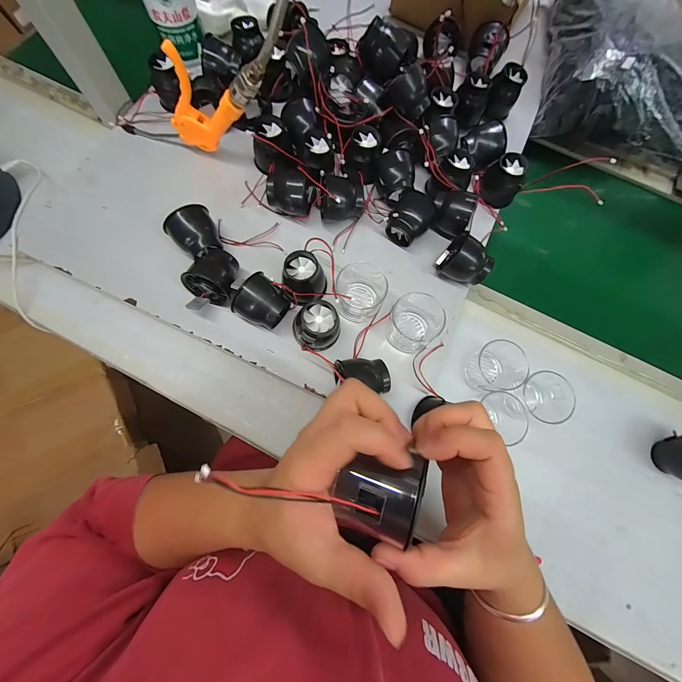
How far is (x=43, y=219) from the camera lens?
39.1 cm

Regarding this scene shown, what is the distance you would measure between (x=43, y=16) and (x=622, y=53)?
731mm

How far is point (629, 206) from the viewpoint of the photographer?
80.5 centimetres

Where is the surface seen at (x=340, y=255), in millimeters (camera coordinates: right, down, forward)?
(0, -116, 397)

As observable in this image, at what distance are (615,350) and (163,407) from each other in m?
0.932

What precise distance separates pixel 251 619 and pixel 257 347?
0.810 ft

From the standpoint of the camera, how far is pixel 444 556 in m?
0.179

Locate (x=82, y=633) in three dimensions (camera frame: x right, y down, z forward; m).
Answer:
(-0.161, 0.182, 0.182)

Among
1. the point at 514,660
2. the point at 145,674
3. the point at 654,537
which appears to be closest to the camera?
the point at 145,674

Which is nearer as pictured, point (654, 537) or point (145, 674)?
point (145, 674)

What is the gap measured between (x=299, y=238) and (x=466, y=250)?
214mm

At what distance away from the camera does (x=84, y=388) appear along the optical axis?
1.842ft

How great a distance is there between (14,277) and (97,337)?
130mm

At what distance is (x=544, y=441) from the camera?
368 millimetres

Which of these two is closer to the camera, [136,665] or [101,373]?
[136,665]

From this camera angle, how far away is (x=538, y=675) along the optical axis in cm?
23.3

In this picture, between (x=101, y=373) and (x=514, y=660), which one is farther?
(x=101, y=373)

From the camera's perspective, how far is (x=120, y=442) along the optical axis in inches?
21.76

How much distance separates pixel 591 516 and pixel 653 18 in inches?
28.69

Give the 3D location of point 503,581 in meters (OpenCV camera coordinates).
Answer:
(0.103, 0.152, 0.185)

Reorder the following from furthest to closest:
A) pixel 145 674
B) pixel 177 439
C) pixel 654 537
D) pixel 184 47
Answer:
pixel 177 439
pixel 184 47
pixel 654 537
pixel 145 674

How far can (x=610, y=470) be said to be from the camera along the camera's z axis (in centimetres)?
36.2

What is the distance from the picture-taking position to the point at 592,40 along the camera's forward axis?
1.393ft
